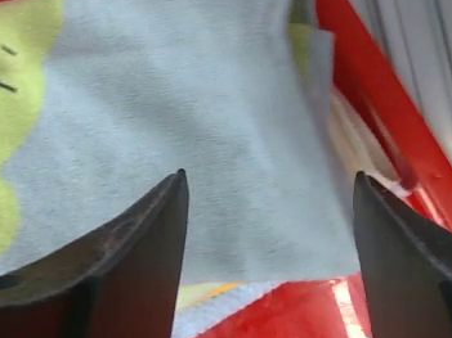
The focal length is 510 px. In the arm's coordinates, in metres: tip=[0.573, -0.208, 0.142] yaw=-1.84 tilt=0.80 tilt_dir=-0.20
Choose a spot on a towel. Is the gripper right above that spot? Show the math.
Towel: pixel (27, 116)
Where the gripper would land: (277, 167)
Gap right in the image ≈ -0.114 m
Gap up in the image ≈ 0.017 m
Image right, in the arm's axes = (cos(yaw), sin(yaw)) = (cos(-1.84), sin(-1.84)) = (-0.266, -0.964)
Image up, in the arm's axes = (-sin(yaw), cos(yaw)) = (0.964, -0.266)
Move = gap right × image right + gap up × image up = -0.114 × (-0.266, -0.964) + 0.017 × (0.964, -0.266) = (0.047, 0.105) m
Goal = tip + move = (0.573, -0.208) + (0.047, 0.105) = (0.620, -0.103) m
Length of the move = √(0.047² + 0.105²) = 0.115 m
Lined up (within 0.02 m)? 0.115 ≥ 0.02, so no
